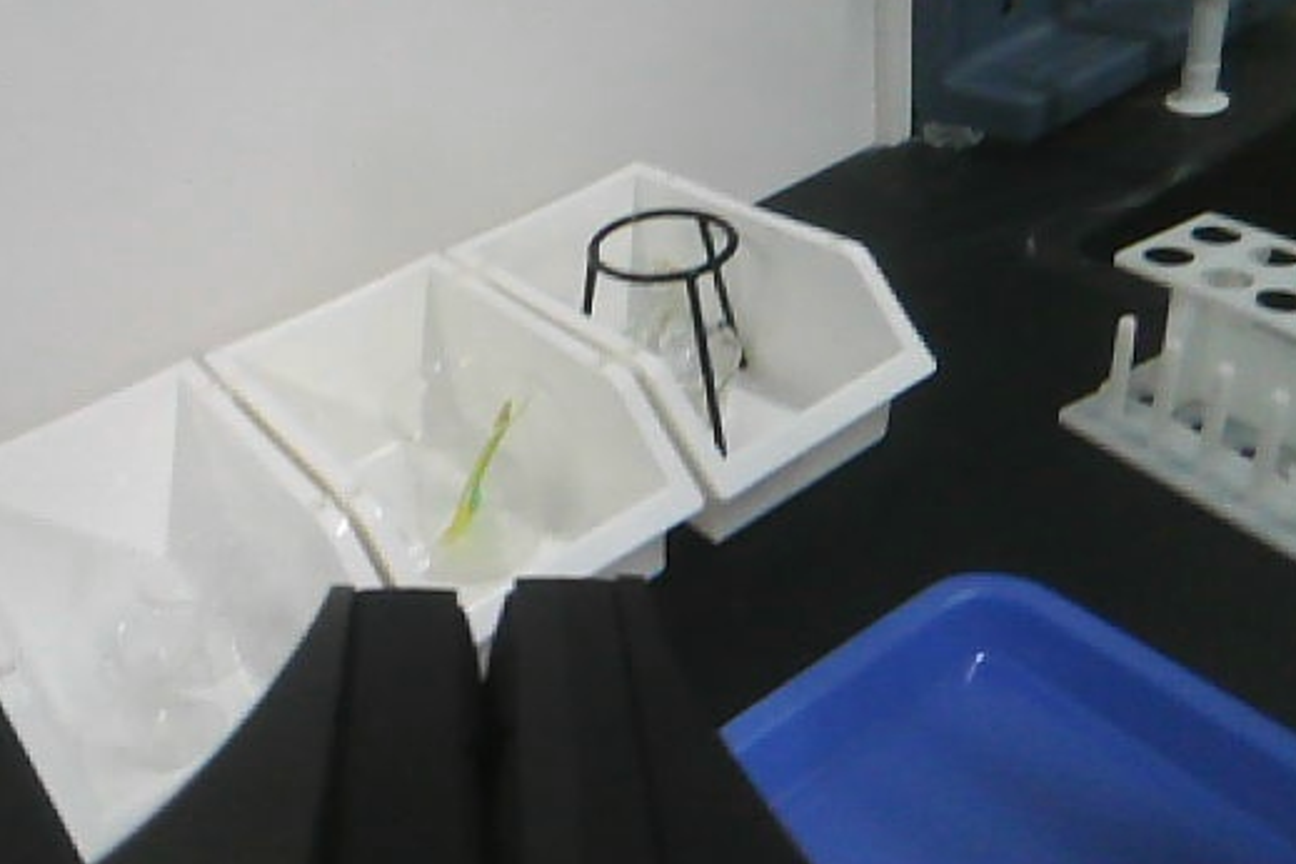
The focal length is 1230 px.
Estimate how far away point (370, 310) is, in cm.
71.7
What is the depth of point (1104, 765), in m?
0.502
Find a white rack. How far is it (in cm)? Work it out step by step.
Position in the image: (1212, 348)
Edges: (1184, 492), (1272, 232)
Apparent size = sqrt((1272 - 1184)**2 + (492 - 232)**2) = 274 px
True size ~ 14.1 cm
Distance from the camera = focal length * true size / apparent size = 1230 * 14.1 / 274 = 63.3 cm
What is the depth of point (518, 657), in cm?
10.5
